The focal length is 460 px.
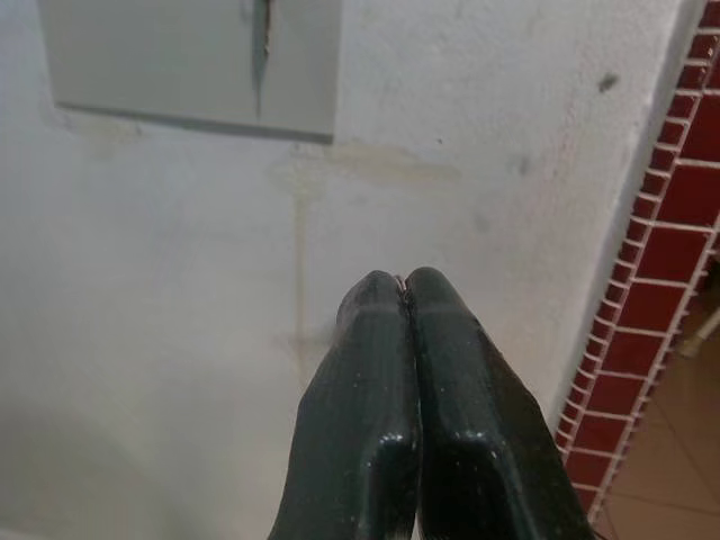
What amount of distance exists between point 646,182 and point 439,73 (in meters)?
0.198

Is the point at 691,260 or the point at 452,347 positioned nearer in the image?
the point at 452,347

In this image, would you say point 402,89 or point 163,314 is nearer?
point 402,89

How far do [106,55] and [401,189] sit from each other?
0.303 metres

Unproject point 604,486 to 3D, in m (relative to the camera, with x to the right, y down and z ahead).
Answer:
(0.269, 0.244, 0.495)

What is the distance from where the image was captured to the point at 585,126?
0.385 meters

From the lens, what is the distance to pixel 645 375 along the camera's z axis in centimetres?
43.5

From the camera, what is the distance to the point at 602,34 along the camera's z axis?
35.8 cm

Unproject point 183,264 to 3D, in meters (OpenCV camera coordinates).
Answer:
(-0.195, 0.001, 0.503)

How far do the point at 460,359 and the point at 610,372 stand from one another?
0.448 meters

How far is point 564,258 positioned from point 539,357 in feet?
0.368

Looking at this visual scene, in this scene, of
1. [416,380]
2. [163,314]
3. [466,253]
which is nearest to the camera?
[416,380]

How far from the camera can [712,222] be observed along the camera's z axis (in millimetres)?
372

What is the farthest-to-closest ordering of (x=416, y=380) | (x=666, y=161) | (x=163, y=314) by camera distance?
(x=163, y=314) > (x=666, y=161) > (x=416, y=380)

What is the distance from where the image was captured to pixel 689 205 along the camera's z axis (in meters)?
0.369

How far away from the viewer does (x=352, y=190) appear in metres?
0.438

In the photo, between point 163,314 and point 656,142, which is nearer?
point 656,142

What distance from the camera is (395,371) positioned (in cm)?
6.3

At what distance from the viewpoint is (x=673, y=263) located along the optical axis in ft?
1.278

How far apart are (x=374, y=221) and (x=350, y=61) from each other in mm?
146

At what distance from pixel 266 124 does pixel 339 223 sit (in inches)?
4.57

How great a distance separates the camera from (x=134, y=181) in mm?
471

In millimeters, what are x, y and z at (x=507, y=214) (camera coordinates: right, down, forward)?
(139, -47, 424)
